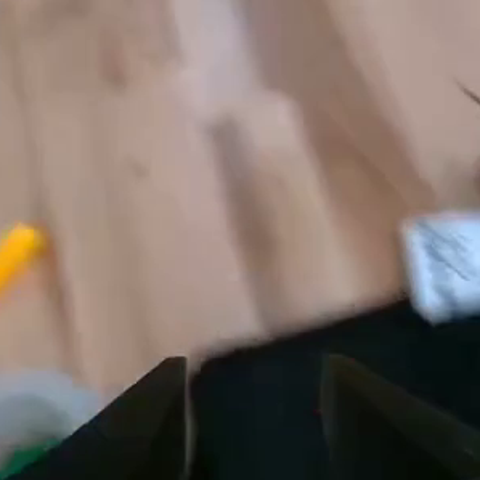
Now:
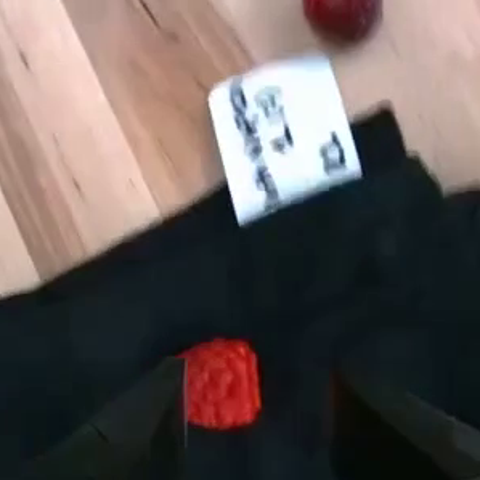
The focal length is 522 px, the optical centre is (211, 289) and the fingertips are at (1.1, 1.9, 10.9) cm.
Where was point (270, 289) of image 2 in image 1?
[445, 372]
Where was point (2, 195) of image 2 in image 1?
[243, 272]
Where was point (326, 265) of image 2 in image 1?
out of view
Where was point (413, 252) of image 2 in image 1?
out of view
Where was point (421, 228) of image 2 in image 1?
out of view
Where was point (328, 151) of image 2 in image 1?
out of view
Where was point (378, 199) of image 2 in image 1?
out of view
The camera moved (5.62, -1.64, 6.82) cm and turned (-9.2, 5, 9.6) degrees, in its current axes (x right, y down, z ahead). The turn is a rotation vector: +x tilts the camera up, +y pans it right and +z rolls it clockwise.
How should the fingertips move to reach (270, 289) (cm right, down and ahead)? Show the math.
Same point in image 1: (445, 372)
Lens distortion: small
Without the rotation = (445, 372) rotated by (9.2, -5, -9.6) degrees = (394, 252)
Shift in x = 394 - 270 = 124 px
Pixels from centre = 394 - 211 = 183 px
Depth = (focal length * move right - pixels from centre * move ahead) / shift = (522 * 5.62 - 183 * 6.82) / 124 = (2933.64 - 1248.06) / 124 = 1685.58 / 124 = 13.6 cm
Right of the camera = (x - centre x) * depth / focal length = (270 - 211) * 13.6 / 522 = 1.5 cm
Down from the camera = (y - centre y) * depth / focal length = (289 - 289) * 13.6 / 522 = 0.0 cm
From the fingertips = (right, down, depth) - fingertips = (1.5, 0.0, 13.6) - (1.1, 1.9, 10.9) = (0.4, -1.9, 2.7) cm
Between the fingers? no
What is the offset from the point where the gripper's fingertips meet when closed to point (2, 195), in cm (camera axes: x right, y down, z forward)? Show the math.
Same point in image 1: (243, 272)
Lens distortion: small
Without the rotation = (243, 272) rotated by (9.2, -5, -9.6) degrees = (187, 186)
Shift in x = 187 - 2 = 185 px
Pixels from centre = 187 - 211 = -24 px
Depth = (focal length * move right - pixels from centre * move ahead) / shift = (522 * 5.62 - (-24) * 6.82) / 185 = (2933.64 - (-163.68)) / 185 = 3097.32 / 185 = 16.7 cm
Right of the camera = (x - centre x) * depth / focal length = (2 - 211) * 16.7 / 522 = -6.7 cm
Down from the camera = (y - centre y) * depth / focal length = (195 - 289) * 16.7 / 522 = -3.0 cm
From the fingertips = (right, down, depth) - fingertips = (-6.7, -3.0, 16.7) - (1.1, 1.9, 10.9) = (-7.8, -4.9, 5.8) cm
Between the fingers? no
